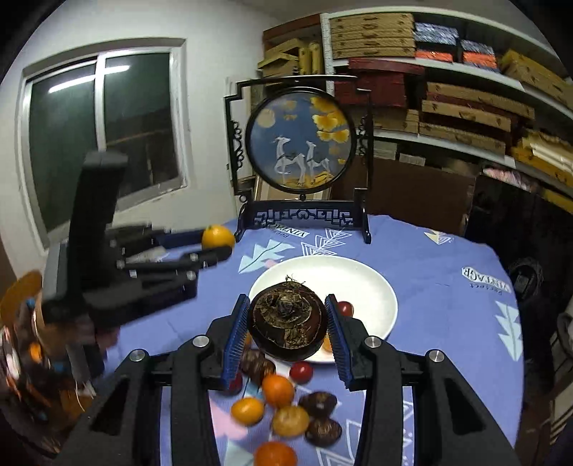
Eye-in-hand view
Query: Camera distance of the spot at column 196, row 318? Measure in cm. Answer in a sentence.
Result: The distance from the camera to the spot at column 196, row 318 is 36.6 centimetres.
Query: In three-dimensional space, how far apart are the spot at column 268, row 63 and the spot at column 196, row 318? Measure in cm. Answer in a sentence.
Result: The vector from the spot at column 268, row 63 to the spot at column 196, row 318 has a length of 177.8 centimetres.
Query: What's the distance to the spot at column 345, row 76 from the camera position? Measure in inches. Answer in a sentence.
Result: The camera sees the spot at column 345, row 76 at a depth of 17.4 inches.
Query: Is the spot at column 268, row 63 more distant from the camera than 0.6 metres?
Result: yep
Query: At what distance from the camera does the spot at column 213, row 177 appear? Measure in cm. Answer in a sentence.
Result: From the lens, the spot at column 213, row 177 is about 148.6 centimetres away.
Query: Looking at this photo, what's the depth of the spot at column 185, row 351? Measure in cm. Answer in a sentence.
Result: The spot at column 185, row 351 has a depth from the camera of 6.6 centimetres.
